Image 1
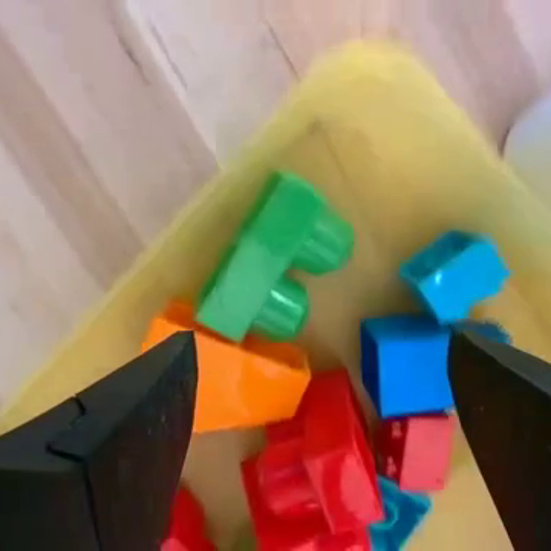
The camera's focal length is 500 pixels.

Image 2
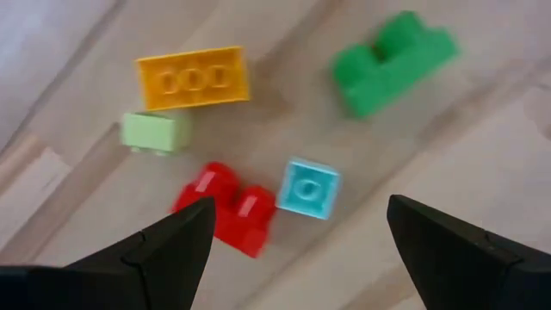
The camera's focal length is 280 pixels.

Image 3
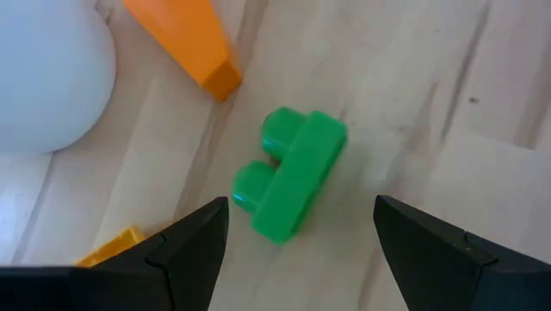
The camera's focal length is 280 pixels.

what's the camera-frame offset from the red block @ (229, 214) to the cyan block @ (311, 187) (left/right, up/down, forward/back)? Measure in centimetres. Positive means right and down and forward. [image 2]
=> +5.2, -1.7, +0.5
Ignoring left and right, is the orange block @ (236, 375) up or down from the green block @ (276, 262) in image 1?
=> down
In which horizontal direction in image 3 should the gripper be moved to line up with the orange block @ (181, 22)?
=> left
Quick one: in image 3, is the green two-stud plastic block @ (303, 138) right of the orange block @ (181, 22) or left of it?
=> right
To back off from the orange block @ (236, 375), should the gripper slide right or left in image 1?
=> right
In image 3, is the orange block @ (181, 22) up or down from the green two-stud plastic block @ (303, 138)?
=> up
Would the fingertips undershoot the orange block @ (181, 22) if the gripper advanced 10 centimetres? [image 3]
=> no
